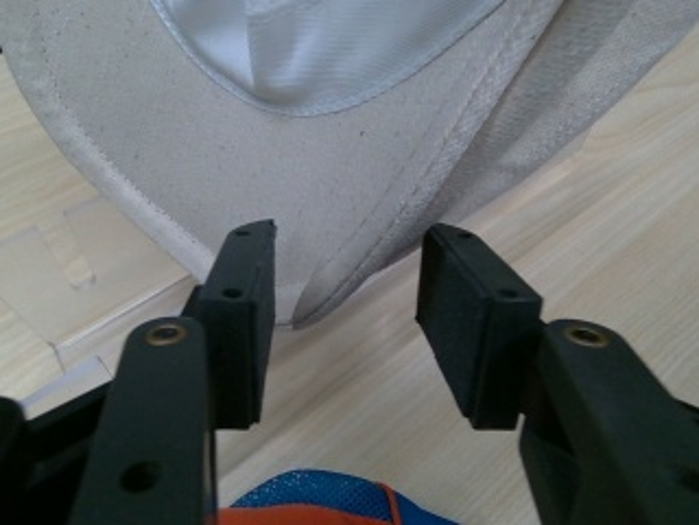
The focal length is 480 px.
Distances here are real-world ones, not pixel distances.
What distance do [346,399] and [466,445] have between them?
51 millimetres

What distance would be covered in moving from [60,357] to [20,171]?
141 mm

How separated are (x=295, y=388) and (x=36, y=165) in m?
0.220

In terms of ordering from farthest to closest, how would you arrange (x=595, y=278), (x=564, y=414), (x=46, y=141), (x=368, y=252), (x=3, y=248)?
(x=46, y=141)
(x=595, y=278)
(x=3, y=248)
(x=368, y=252)
(x=564, y=414)

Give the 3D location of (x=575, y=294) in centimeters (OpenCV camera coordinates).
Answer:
(10.8, 1.5, 23.4)

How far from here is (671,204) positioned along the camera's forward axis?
27.0 cm

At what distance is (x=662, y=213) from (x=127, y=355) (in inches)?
11.27

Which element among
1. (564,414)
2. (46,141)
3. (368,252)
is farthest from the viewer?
(46,141)

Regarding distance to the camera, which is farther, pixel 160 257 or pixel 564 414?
pixel 160 257

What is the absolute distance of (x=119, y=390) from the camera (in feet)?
0.197

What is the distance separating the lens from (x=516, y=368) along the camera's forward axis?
84 millimetres

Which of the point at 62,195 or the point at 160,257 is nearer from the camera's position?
the point at 160,257

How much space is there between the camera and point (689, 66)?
350mm

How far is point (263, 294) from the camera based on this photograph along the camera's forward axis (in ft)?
0.290

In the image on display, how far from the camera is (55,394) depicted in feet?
0.635

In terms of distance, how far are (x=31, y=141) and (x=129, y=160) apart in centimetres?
20.0

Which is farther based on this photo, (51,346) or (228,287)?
(51,346)

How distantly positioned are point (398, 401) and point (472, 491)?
0.043 meters

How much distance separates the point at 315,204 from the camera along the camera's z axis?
137 mm

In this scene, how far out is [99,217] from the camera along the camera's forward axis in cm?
17.6

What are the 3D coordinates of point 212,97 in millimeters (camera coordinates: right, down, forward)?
(-42, -51, 144)

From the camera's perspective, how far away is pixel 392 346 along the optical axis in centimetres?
21.5

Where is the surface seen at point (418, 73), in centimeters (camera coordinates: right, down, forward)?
(1.7, -4.7, 11.8)
